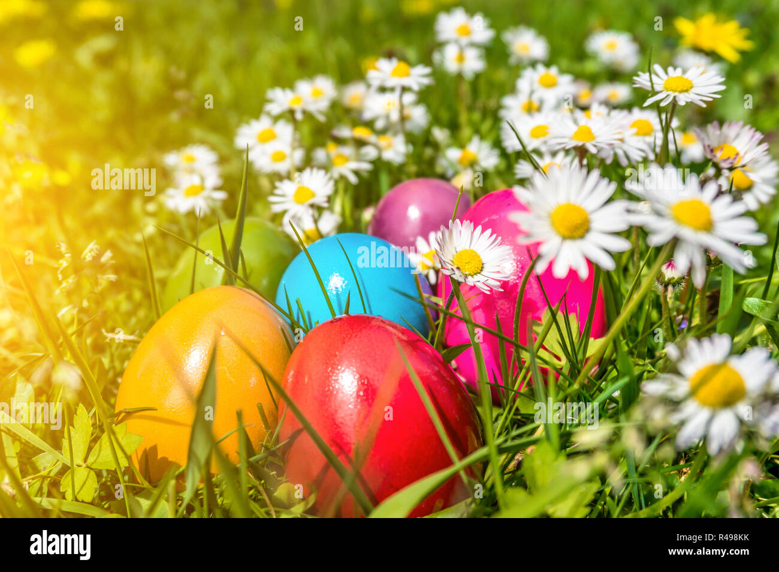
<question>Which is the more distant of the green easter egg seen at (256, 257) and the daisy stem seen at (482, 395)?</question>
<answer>The green easter egg</answer>
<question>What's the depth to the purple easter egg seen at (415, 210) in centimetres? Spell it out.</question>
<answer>Twenty-five centimetres</answer>
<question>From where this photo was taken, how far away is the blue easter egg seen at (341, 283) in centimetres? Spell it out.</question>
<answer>Twenty-two centimetres</answer>
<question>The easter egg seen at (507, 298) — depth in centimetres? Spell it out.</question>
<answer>Twenty-one centimetres</answer>
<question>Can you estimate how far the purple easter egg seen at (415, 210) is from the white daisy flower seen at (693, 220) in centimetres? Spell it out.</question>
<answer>Eleven centimetres</answer>
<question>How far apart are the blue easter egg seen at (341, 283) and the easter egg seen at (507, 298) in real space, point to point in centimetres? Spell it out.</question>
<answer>Five centimetres</answer>
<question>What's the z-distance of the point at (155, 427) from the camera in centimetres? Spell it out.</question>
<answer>Nineteen centimetres</answer>
